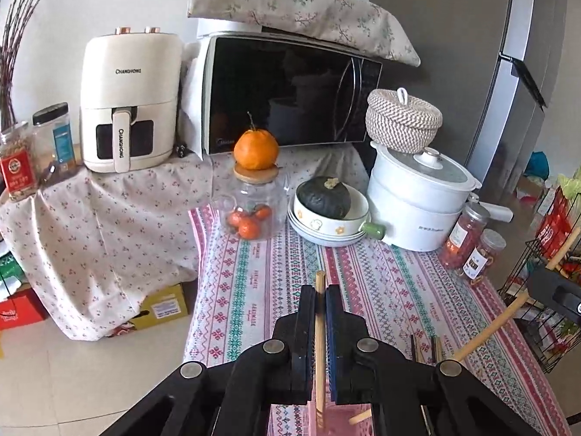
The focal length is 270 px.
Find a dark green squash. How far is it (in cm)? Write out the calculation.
Location: (325, 197)
Edges: (298, 186), (350, 204)
Apparent size = √((350 − 298)² + (204 − 186)²) = 55 px
Physical size ≈ 10.6 cm
Depth = focal length × physical size / apparent size = 270 × 10.6 / 55 = 52.0 cm
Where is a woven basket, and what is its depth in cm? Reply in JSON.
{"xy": [402, 122], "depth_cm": 47.8}
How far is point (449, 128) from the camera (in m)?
0.698
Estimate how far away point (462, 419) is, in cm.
4.4
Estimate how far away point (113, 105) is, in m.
0.353
